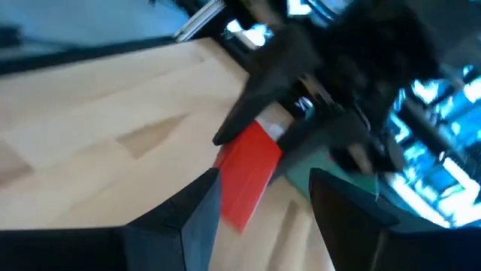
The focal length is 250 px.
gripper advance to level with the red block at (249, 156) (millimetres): 26
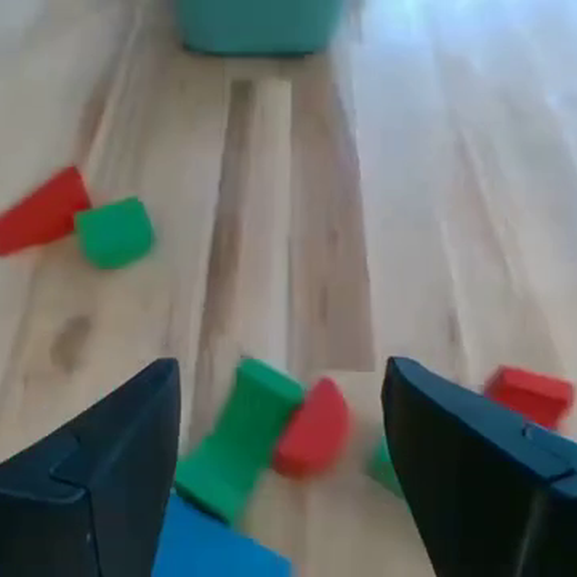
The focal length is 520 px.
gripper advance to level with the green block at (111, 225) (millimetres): 183
